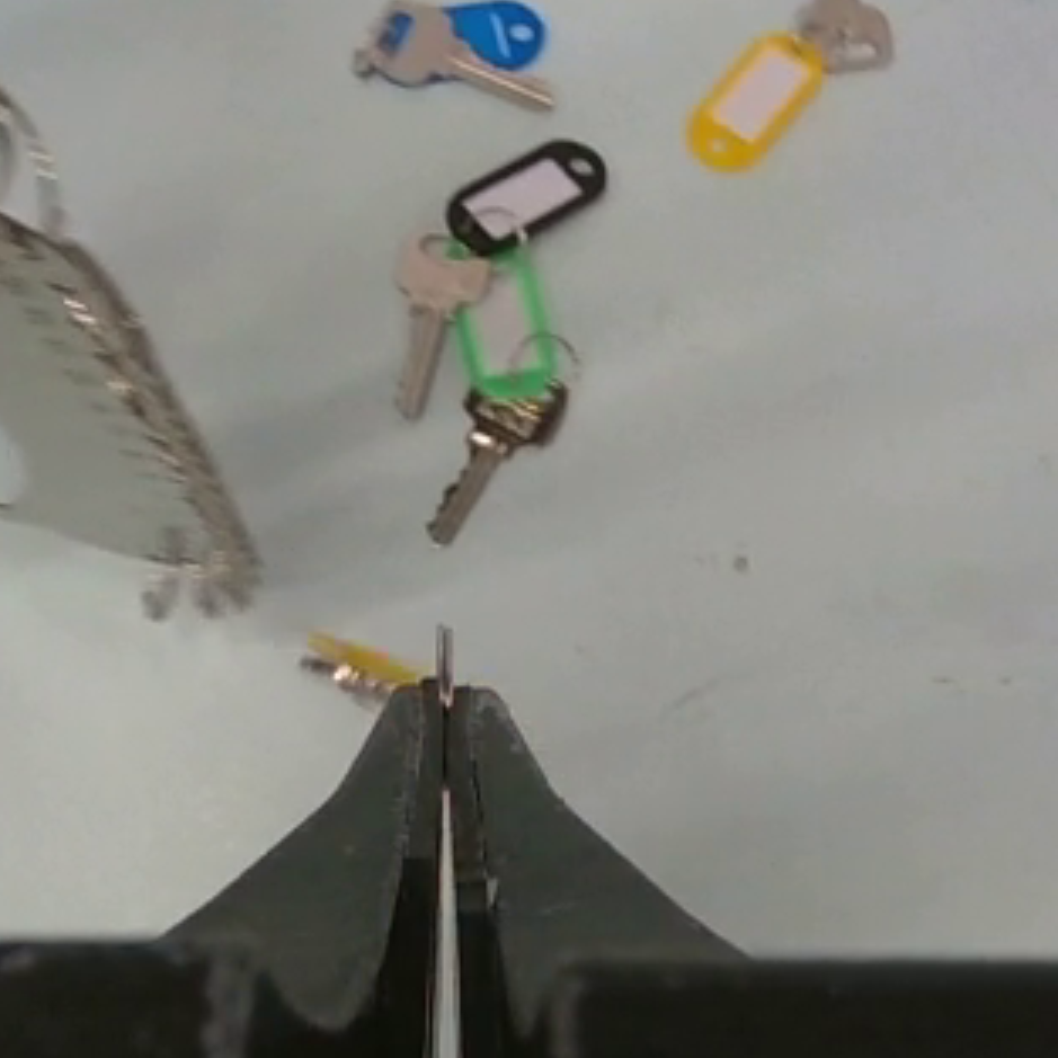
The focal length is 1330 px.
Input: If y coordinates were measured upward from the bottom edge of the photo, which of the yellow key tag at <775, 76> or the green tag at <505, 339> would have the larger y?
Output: the yellow key tag
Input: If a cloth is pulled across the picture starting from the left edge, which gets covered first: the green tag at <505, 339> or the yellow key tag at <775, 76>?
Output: the green tag
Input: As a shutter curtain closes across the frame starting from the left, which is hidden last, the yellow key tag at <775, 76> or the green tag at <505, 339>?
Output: the yellow key tag
